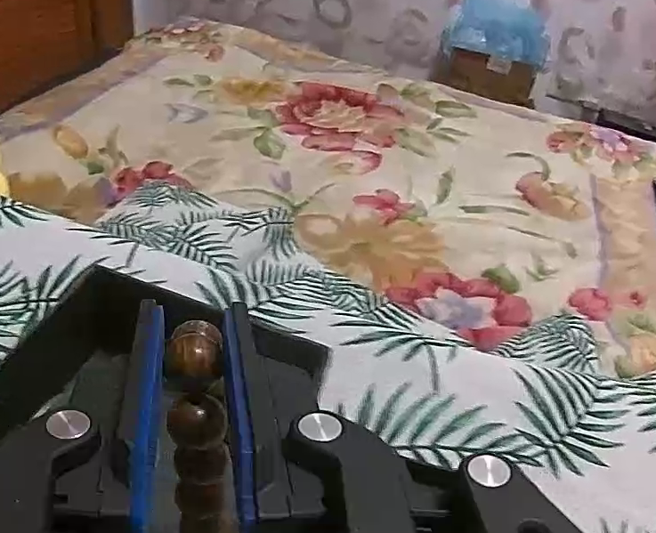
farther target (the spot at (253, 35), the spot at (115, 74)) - The spot at (253, 35).
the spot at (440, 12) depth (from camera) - 182 cm.
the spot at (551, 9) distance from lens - 169 cm.
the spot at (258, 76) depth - 121 cm.
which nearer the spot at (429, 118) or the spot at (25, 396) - The spot at (25, 396).
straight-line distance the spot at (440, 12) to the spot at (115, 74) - 126 cm.
